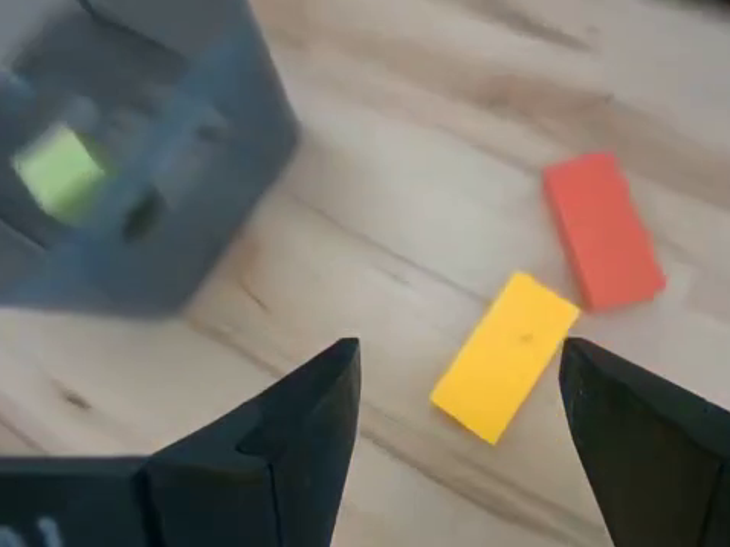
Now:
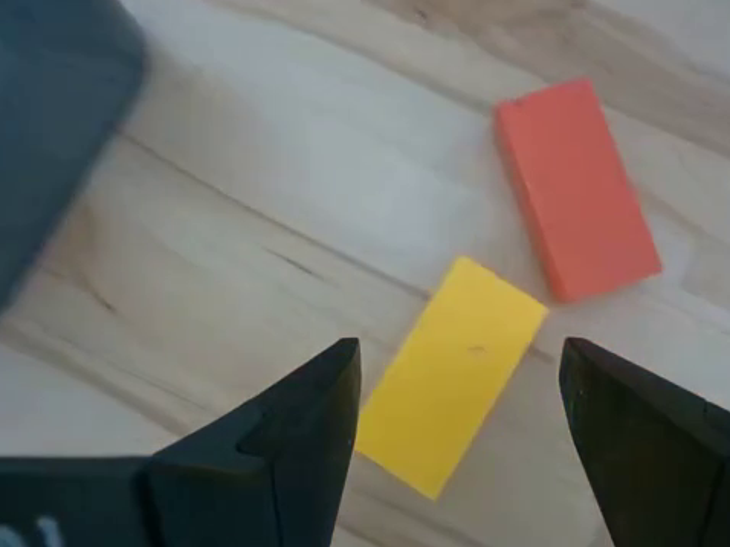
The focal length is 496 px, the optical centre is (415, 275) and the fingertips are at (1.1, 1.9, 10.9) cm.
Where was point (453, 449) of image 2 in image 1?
[508, 408]
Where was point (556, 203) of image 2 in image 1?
[587, 237]
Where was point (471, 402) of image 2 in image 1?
[520, 377]
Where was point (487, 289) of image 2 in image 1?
[535, 297]
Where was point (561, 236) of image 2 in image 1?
[591, 260]
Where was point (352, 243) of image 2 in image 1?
[436, 264]
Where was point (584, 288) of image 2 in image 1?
[607, 300]
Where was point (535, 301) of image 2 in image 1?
[572, 306]
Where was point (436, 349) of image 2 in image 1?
[495, 339]
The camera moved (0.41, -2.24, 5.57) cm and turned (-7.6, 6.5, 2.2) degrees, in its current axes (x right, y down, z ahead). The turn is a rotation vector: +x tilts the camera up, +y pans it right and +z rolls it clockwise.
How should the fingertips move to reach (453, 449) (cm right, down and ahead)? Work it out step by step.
In image 1: (508, 408)
Lens distortion: small
With the camera's turn undone = (508, 408) rotated by (7.6, -6.5, -2.2) degrees = (453, 336)
Shift in y = 336 − 449 = -113 px
Pixels from centre = 336 − 275 = 61 px
Depth = (focal length × move down − pixels from centre × move ahead) ÷ shift = (496 × (-2.24) − 61 × 5.57) ÷ (-113) = (-1111.04 − 339.77) ÷ (-113) = -1450.81 ÷ (-113) = 12.8 cm
Right of the camera = (x − centre x) × depth ÷ focal length = (453 − 415) × 12.8 ÷ 496 = 1.0 cm
Down from the camera = (y − centre y) × depth ÷ focal length = (449 − 275) × 12.8 ÷ 496 = 4.5 cm
Offset = (right, down, depth) − fingertips = (1.0, 4.5, 12.8) − (1.1, 1.9, 10.9) = (-0.1, 2.6, 1.9) cm
Between the fingers? no
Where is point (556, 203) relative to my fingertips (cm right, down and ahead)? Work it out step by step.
In image 1: (587, 237)
Lens distortion: small
With the camera's turn undone = (587, 237) rotated by (7.6, -6.5, -2.2) degrees = (526, 167)
Shift in y = 167 − 203 = -36 px
Pixels from centre = 167 − 275 = -108 px
Depth = (focal length × move down − pixels from centre × move ahead) ÷ shift = (496 × (-2.24) − (-108) × 5.57) ÷ (-36) = (-1111.04 − (-601.56)) ÷ (-36) = -509.48 ÷ (-36) = 14.2 cm
Right of the camera = (x − centre x) × depth ÷ focal length = (556 − 415) × 14.2 ÷ 496 = 4.0 cm
Down from the camera = (y − centre y) × depth ÷ focal length = (203 − 275) × 14.2 ÷ 496 = -2.1 cm
Offset = (right, down, depth) − fingertips = (4.0, -2.1, 14.2) − (1.1, 1.9, 10.9) = (2.9, -4.0, 3.3) cm
Between the fingers? no
